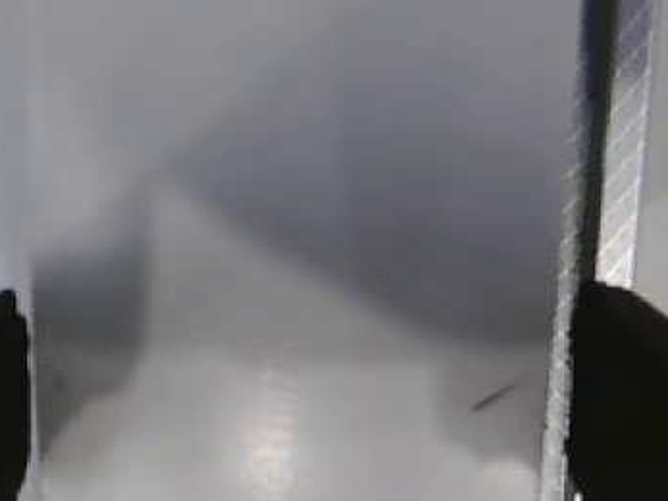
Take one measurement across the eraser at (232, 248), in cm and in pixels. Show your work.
Real size ≈ 6.1 cm
Opposite edges: (35, 245), (565, 254)
Size in the image = √((565 − 35)² + (254 − 245)²) = 530 px
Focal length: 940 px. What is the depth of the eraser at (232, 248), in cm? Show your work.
Distance = focal length × real size / size in the image = 940 × 6.1 / 530 = 10.8 cm
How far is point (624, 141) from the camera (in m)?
0.13
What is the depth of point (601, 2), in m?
0.13
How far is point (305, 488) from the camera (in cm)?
11.4
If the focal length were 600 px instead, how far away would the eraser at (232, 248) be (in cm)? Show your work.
Distance = focal length × real size / size in the image = 600 × 6.1 / 530 = 6.9 cm
